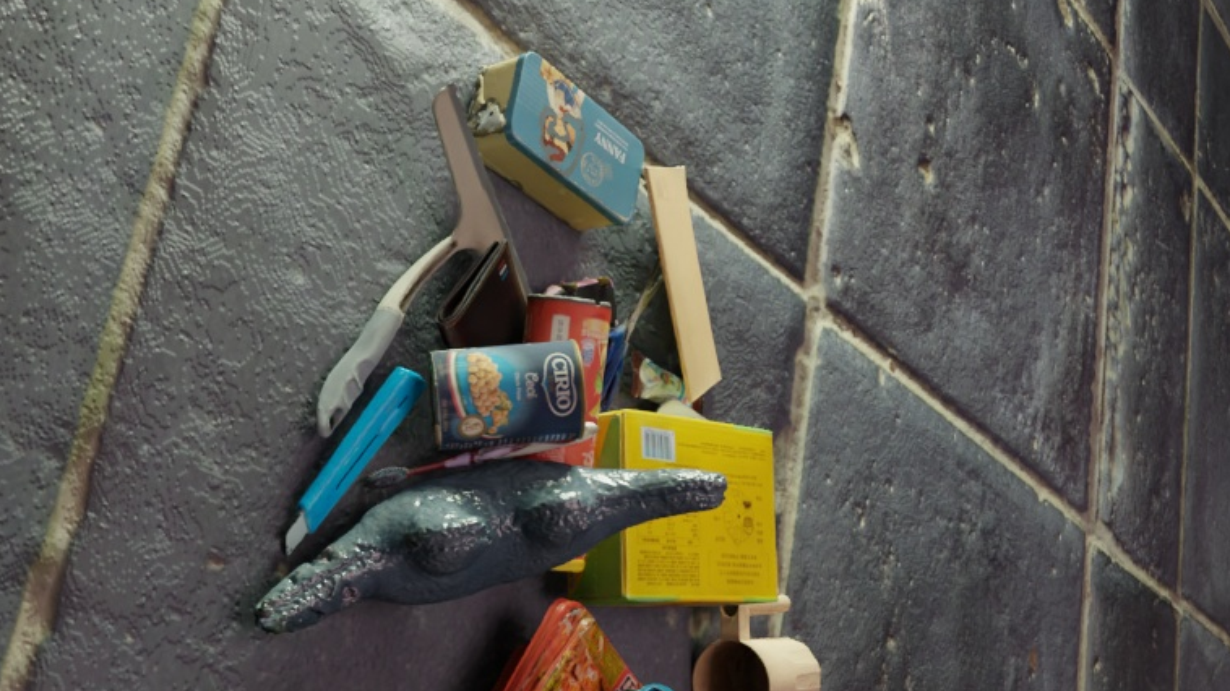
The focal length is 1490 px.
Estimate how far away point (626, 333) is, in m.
1.297
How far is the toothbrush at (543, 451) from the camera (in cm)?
112.1
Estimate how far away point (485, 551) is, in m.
1.032
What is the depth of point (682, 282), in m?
1.368
